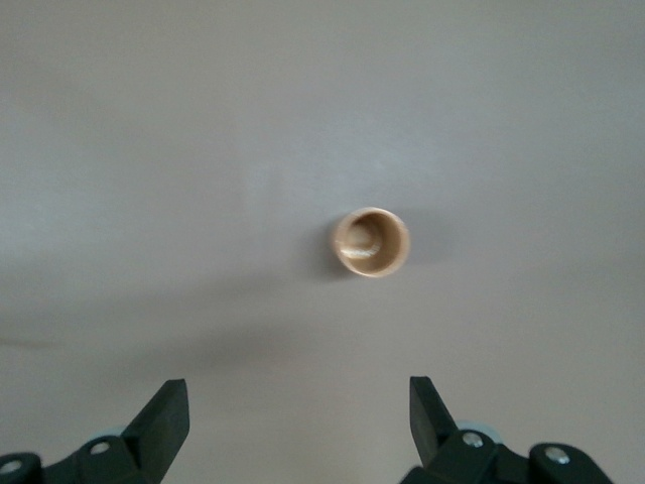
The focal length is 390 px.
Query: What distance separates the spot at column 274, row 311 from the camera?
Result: About 0.58 meters from the camera.
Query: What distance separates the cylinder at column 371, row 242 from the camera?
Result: About 0.56 meters from the camera.
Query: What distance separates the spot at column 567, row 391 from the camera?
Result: About 0.61 meters from the camera.
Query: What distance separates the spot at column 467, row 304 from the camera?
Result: About 0.59 meters from the camera.
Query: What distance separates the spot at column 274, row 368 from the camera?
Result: About 0.58 meters from the camera.
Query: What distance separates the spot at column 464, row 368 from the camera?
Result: About 0.60 meters from the camera.
